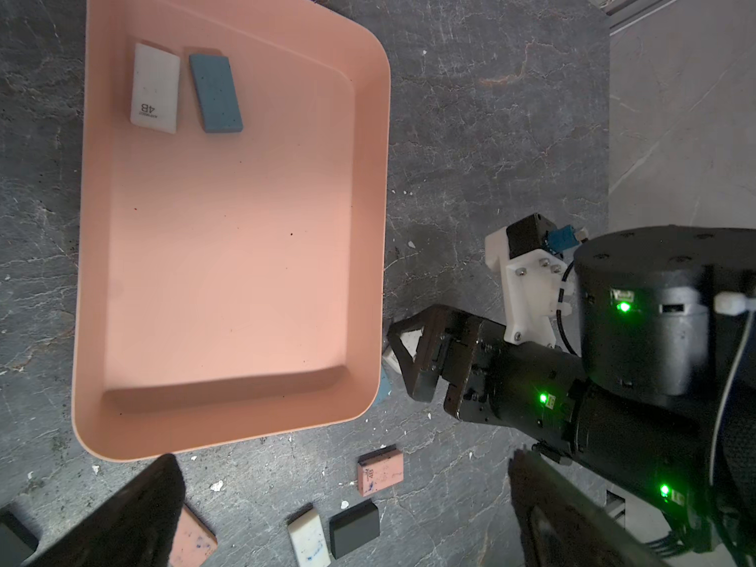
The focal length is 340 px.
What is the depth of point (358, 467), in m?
0.290
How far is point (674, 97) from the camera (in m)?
0.480
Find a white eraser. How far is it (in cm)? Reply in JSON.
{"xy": [157, 65], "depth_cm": 20.6}
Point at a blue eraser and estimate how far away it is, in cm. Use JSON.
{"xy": [210, 67], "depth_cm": 21.9}
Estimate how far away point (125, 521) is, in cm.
7.3
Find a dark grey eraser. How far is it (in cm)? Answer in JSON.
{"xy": [354, 526], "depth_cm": 28.1}
